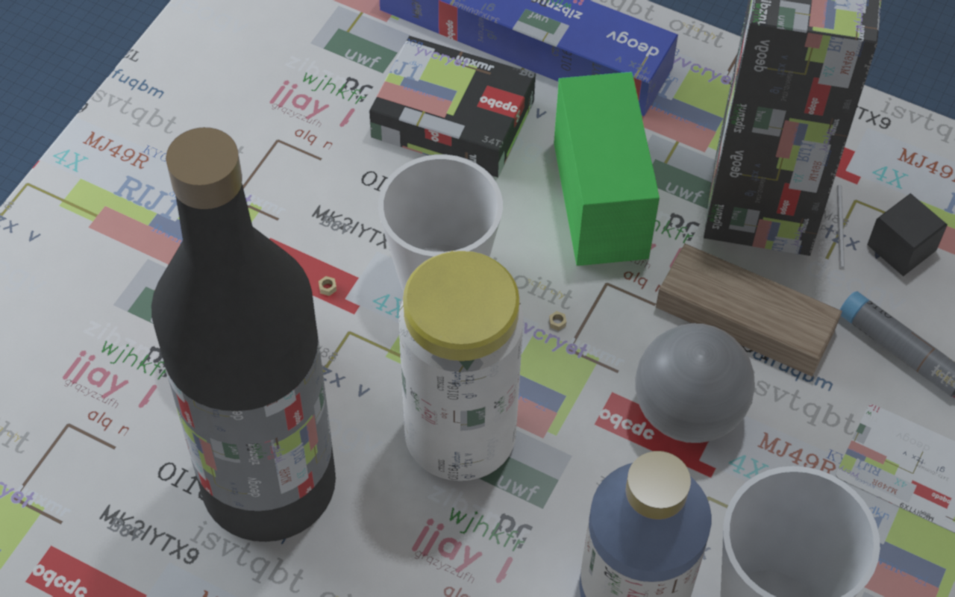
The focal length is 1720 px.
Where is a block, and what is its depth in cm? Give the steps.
Position in the image: (748, 309)
Endpoints: (668, 273), (828, 344)
Span in pixels = √((828 − 668)² + (344 − 273)²) = 175 px
True span ≈ 10.1 cm
Distance = focal length × true span / span in pixels = 1720 × 10.1 / 175 = 99.3 cm
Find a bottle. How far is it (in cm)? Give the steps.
Position in the image: (242, 353)
Endpoints: (162, 355), (314, 312)
Span in pixels = √((314 − 162)² + (355 − 312)²) = 158 px
True span ≈ 7.3 cm
Distance = focal length × true span / span in pixels = 1720 × 7.3 / 158 = 79.5 cm
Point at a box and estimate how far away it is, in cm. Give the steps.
Position in the image: (788, 119)
Endpoints: (726, 105), (849, 131)
Span in pixels = √((849 − 726)² + (131 − 105)²) = 126 px
True span ≈ 6.9 cm
Distance = focal length × true span / span in pixels = 1720 × 6.9 / 126 = 94.2 cm
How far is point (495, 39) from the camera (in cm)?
111.8
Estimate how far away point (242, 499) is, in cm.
90.1
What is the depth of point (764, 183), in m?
1.00
